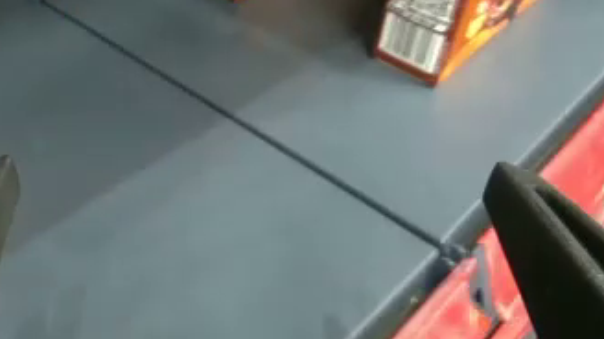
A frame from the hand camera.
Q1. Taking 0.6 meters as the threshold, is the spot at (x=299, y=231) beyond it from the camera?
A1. Nope

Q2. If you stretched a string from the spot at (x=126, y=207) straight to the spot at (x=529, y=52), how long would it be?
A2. Roughly 0.245 meters in a straight line.

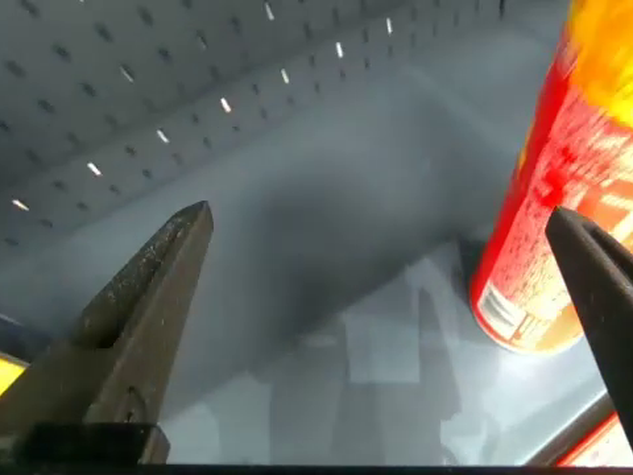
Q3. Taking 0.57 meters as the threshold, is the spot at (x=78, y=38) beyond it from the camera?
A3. Nope

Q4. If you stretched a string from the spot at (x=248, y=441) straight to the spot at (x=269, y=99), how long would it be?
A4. Roughly 0.235 meters in a straight line.

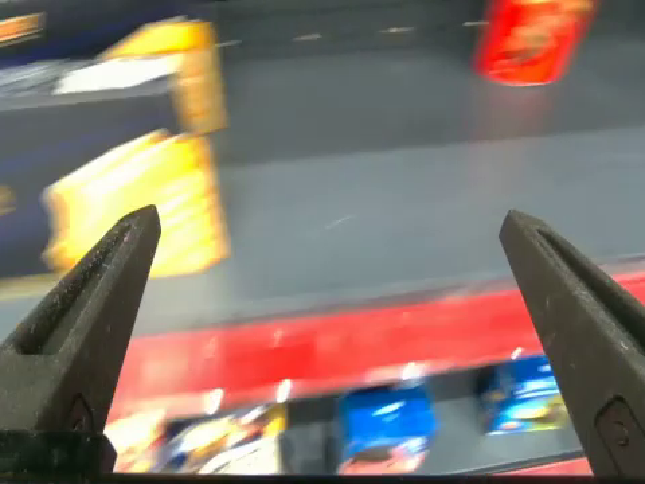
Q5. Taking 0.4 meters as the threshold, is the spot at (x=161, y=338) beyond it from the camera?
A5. Nope

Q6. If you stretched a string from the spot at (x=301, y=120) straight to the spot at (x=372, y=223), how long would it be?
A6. Roughly 0.113 meters in a straight line.

